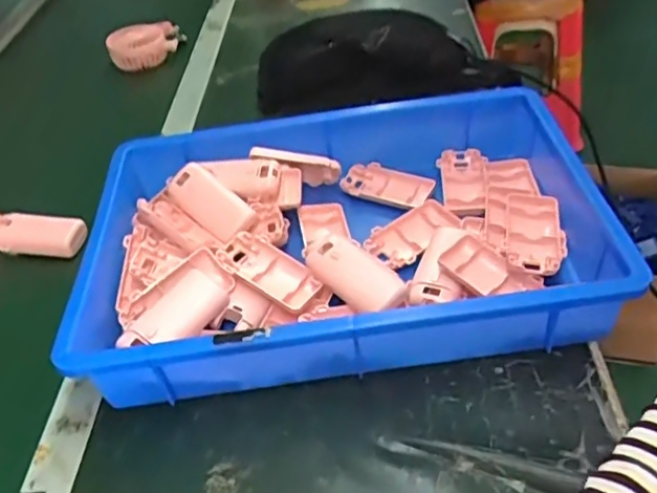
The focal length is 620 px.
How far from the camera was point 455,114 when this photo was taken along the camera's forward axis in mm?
669

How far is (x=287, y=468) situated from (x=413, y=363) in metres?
0.126

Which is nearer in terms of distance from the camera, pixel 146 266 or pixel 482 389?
pixel 482 389

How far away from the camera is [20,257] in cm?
68.4

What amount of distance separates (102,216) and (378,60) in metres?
0.461

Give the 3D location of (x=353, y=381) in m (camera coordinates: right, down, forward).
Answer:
(0.020, 0.108, 0.500)

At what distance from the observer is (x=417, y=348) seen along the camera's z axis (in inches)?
18.71

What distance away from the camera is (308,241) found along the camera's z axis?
59.7 centimetres

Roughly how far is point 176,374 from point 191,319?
0.064m

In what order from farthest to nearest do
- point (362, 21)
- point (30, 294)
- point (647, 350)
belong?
1. point (647, 350)
2. point (362, 21)
3. point (30, 294)

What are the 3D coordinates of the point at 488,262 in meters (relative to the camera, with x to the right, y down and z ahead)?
(0.140, 0.014, 0.542)

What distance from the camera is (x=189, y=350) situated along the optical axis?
1.473 ft

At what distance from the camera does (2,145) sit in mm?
888

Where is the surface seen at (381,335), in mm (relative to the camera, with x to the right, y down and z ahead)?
(39, 64, 451)

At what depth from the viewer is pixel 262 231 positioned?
0.610 m

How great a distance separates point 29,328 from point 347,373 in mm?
303

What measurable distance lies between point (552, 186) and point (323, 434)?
34.1 cm

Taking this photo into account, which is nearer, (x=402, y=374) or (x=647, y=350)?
(x=402, y=374)

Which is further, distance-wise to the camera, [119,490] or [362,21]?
[362,21]

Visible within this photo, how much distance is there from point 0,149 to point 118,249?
43.5cm

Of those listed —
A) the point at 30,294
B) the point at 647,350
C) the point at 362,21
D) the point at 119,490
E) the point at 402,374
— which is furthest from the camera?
the point at 647,350

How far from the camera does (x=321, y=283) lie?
0.547 m

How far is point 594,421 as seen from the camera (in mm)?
453
